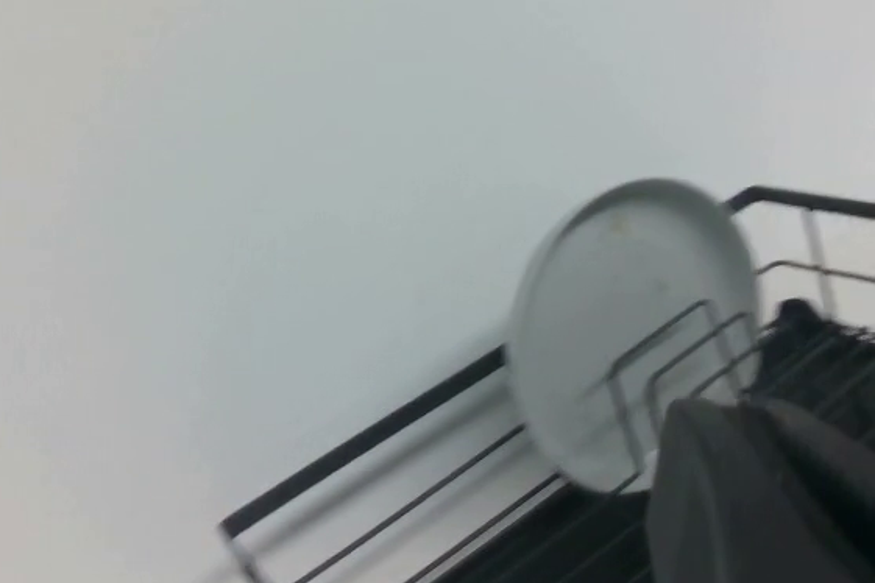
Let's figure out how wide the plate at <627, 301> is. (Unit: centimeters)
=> 17.5cm
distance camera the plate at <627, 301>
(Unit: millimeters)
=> 556mm
